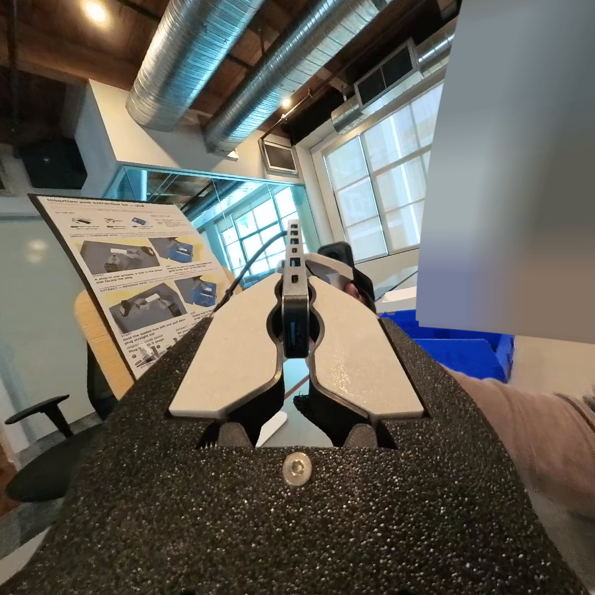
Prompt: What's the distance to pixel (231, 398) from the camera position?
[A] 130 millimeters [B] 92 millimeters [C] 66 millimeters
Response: [C] 66 millimeters

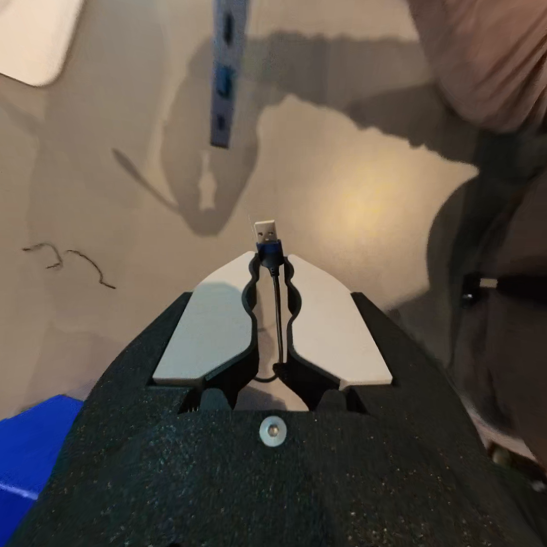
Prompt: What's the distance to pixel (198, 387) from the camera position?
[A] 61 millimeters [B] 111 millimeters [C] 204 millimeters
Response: [A] 61 millimeters

